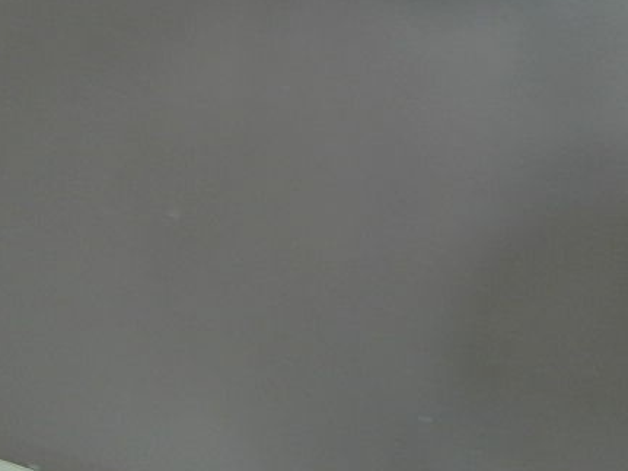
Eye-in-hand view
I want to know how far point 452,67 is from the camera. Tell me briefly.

From the lens, point 452,67 is about 33.9 centimeters away.

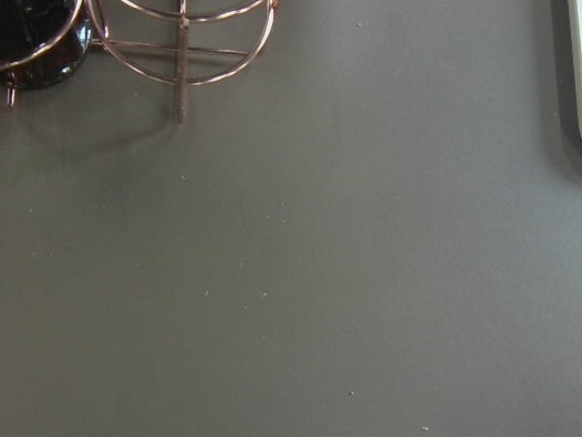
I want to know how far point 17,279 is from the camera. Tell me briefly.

From the lens, point 17,279 is about 26.6 centimeters away.

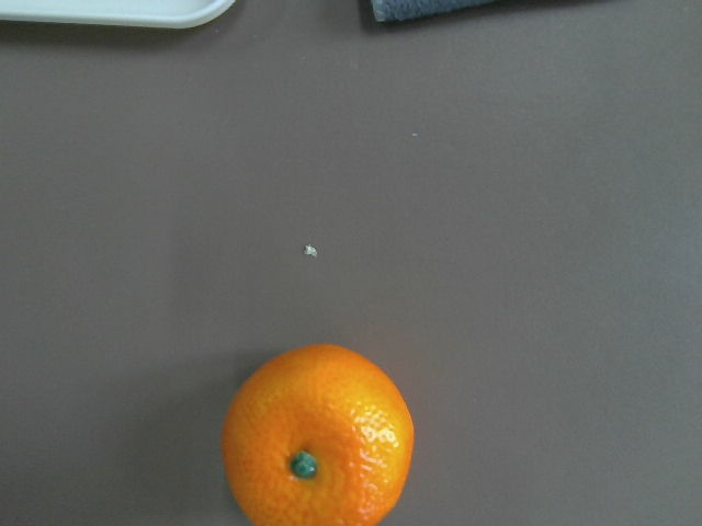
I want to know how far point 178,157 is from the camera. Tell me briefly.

From the lens, point 178,157 is about 24.6 centimeters away.

